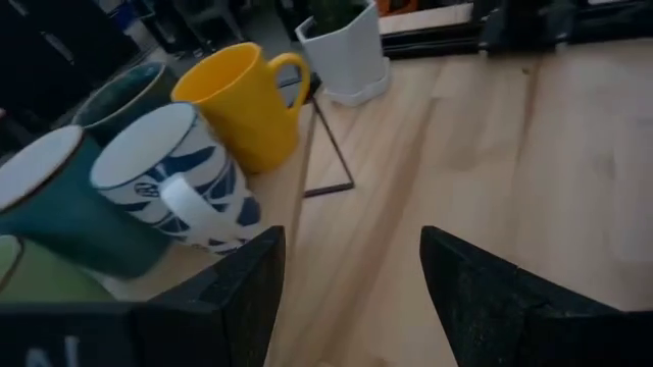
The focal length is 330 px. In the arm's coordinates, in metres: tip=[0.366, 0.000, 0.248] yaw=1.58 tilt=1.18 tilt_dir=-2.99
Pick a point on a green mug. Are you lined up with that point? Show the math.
Green mug: at (55, 212)
Going straight down, the gripper lands: below the picture
Offset right in the picture: about -0.218 m
Offset up in the picture: about 0.088 m
Picture right, in the arm's axes = (cos(yaw), sin(yaw)) = (cos(1.58), sin(1.58)) = (-0.009, 1.000)
Picture up, in the arm's axes = (-sin(yaw), cos(yaw)) = (-1.000, -0.009)
Move = offset right * picture right + offset up * picture up = -0.218 * (-0.009, 1.000) + 0.088 * (-1.000, -0.009) = (-0.086, -0.219) m
New position = tip + move = (0.366, 0.000) + (-0.086, -0.219) = (0.280, -0.219) m
Length of the move = sqrt((-0.086)^2 + (-0.219)^2) = 0.235 m
Lined up (within 0.02 m)? 0.235 >= 0.02, so no
